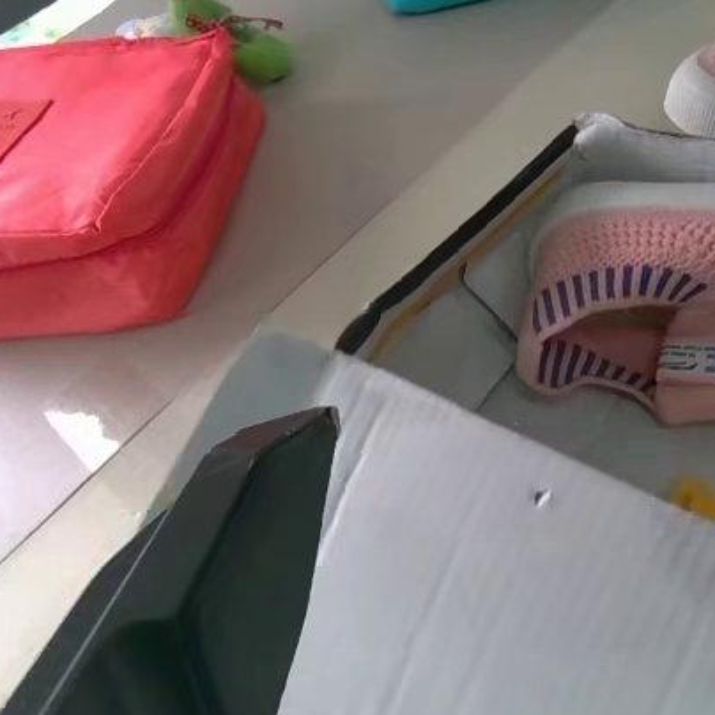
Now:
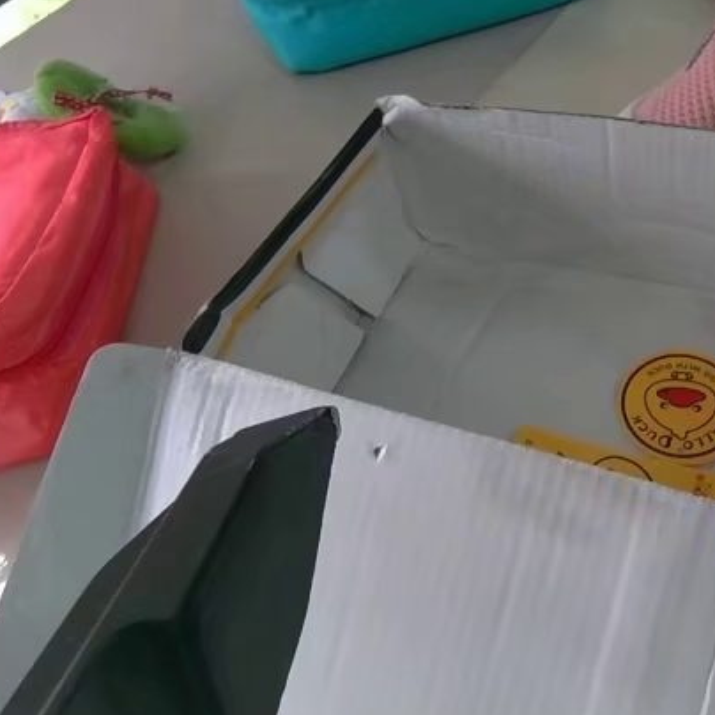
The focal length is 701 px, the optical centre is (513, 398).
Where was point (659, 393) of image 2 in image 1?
moved
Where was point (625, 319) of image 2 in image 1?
hidden
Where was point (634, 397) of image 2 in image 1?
moved
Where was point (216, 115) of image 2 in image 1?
[323, 48]
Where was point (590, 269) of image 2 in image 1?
hidden
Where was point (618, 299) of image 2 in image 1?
hidden
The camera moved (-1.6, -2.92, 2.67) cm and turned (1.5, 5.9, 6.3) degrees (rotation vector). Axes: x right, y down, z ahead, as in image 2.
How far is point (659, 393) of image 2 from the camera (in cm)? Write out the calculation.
Same point in image 1: it moved, so can't triangulate
Depth: about 24.3 cm
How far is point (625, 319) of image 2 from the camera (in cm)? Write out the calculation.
Same point in image 1: hidden, so can't triangulate
Depth: about 26.1 cm
